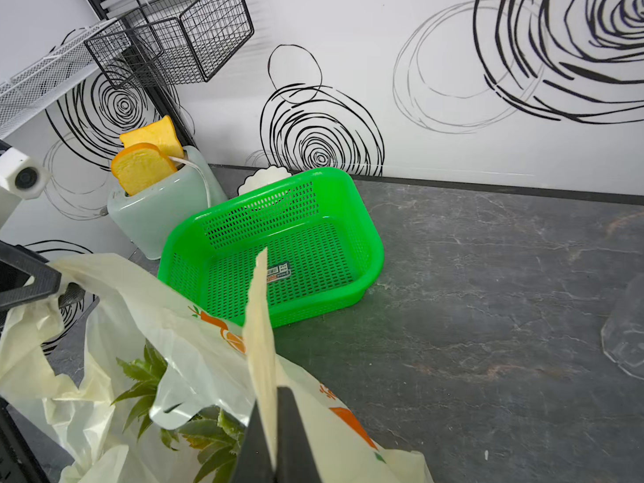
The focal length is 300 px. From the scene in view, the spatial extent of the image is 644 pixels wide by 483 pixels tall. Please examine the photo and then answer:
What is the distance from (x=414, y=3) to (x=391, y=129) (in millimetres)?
196

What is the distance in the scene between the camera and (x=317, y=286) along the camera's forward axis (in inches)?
20.42

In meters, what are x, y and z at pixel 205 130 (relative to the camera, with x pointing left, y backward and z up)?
(0.340, -0.803, 0.301)

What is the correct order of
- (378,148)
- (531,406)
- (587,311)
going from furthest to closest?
(378,148)
(587,311)
(531,406)

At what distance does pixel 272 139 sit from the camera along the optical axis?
0.737m

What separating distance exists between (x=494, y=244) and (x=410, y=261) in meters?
0.123

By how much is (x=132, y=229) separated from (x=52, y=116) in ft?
0.955

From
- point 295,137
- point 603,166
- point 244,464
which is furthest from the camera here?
point 295,137

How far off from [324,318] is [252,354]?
16.14 inches

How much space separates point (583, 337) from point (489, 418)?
0.150 metres

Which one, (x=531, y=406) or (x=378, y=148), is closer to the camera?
(x=531, y=406)

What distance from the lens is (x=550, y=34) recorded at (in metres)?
0.431

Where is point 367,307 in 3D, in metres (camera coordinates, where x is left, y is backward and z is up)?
(-0.066, -0.484, -0.097)

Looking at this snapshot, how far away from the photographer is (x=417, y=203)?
1.939 feet

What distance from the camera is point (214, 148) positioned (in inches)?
33.09

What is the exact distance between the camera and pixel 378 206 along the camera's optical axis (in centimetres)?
60.8

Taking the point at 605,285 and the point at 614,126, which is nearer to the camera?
the point at 605,285

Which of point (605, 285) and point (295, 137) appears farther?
point (295, 137)

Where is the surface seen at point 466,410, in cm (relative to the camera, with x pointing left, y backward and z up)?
(-16.5, -38.5, -18.5)

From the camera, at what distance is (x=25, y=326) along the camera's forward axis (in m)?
0.199

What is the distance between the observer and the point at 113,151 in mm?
672

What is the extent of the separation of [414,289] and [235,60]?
1.848 feet

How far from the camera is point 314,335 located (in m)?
0.473
